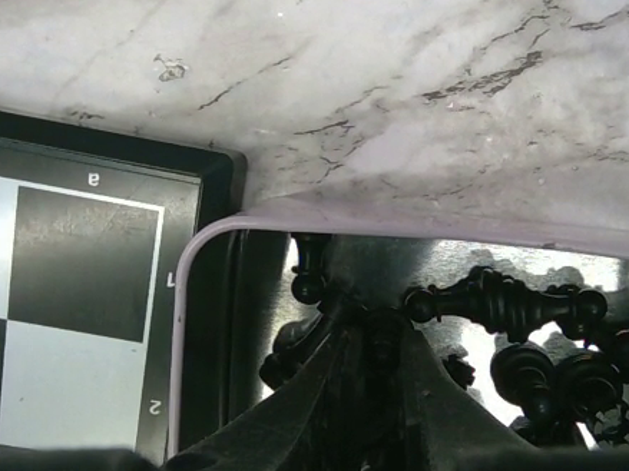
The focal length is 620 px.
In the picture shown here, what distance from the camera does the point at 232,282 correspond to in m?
0.154

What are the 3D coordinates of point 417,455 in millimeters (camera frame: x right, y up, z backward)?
(13, -28, -77)

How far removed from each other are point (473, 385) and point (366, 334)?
3.4 cm

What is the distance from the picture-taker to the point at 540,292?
146 millimetres

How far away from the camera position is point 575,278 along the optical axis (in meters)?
0.147

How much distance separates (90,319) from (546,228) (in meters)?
0.110

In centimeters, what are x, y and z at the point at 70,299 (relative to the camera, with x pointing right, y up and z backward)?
(-5.5, -1.5, -15.2)

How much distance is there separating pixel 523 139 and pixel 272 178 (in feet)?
0.208

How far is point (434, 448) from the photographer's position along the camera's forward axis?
0.243ft

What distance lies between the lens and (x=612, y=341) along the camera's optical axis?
0.471 feet

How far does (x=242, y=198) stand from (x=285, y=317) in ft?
0.104

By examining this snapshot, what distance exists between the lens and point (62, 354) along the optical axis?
0.505 ft

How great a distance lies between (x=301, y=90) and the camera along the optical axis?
0.511ft

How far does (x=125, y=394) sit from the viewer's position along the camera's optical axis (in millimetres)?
154

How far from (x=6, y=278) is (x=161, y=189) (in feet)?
0.137

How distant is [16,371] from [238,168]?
0.232 ft

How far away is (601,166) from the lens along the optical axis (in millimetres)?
149

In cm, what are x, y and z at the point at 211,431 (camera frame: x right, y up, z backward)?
(-2.5, -4.9, -15.8)
